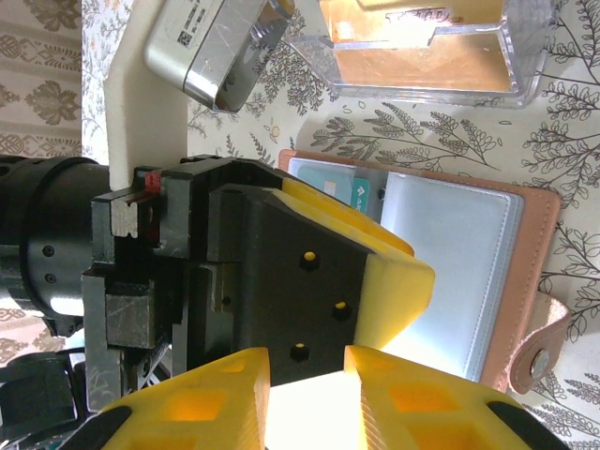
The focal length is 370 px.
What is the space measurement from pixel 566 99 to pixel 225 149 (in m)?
0.228

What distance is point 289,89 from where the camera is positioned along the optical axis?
0.242 m

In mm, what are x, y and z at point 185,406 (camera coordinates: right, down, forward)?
(-23, 35, 71)

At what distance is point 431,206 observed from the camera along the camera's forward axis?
0.171 metres

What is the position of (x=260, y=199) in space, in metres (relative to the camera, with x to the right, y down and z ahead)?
(-0.012, -0.007, 0.100)

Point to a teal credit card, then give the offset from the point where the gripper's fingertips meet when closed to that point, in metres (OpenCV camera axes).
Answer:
(349,192), offset (0.024, -0.053, 0.108)

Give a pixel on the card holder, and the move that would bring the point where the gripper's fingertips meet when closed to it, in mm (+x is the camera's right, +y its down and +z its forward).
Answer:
(450, 253), offset (66, -22, 73)

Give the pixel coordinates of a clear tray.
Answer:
(422, 47)

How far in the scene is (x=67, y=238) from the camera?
113 millimetres

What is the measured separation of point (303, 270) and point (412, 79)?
118mm

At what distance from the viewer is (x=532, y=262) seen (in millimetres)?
148

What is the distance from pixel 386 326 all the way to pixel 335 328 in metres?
0.016

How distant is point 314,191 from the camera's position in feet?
0.485

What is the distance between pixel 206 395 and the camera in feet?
0.232

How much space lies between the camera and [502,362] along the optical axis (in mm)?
158

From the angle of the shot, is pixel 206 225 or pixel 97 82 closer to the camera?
pixel 206 225

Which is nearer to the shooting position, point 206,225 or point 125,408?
point 125,408

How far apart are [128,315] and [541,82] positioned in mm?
169

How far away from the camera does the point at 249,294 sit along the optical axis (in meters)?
0.101

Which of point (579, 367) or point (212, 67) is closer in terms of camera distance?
point (212, 67)
